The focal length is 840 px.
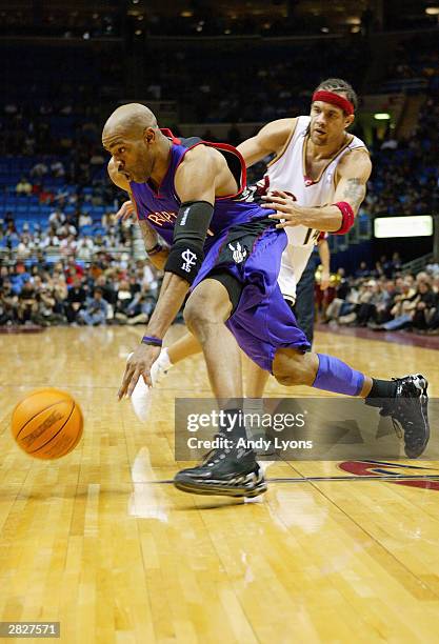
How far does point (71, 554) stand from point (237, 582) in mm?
545

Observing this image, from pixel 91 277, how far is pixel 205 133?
9.62m

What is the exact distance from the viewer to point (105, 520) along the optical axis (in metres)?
2.81

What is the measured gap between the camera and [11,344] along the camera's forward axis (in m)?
12.5

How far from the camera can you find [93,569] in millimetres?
2260

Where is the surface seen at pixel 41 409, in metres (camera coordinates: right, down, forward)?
(-0.69, 0.34, 3.26)

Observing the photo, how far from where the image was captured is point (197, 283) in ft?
11.0

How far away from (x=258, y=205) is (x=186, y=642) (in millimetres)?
2269

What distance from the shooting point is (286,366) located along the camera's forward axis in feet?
12.0

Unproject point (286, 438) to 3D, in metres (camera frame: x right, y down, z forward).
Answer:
(0.36, 0.62, 4.45)

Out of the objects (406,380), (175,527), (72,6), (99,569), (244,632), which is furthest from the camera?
(72,6)

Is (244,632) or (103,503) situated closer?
(244,632)

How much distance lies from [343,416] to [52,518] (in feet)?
8.66

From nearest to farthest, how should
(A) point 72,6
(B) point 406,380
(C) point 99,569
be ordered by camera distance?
(C) point 99,569 < (B) point 406,380 < (A) point 72,6

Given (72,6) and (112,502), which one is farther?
(72,6)

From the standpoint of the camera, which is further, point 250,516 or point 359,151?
point 359,151

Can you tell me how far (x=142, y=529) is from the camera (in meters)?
2.68

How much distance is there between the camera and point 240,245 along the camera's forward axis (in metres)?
3.43

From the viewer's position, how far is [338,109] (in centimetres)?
397

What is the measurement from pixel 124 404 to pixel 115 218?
176 cm

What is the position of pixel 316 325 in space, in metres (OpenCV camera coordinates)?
(2.25, 0.09, 19.50)

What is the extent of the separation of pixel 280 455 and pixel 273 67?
28.6 m

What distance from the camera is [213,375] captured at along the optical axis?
316 centimetres
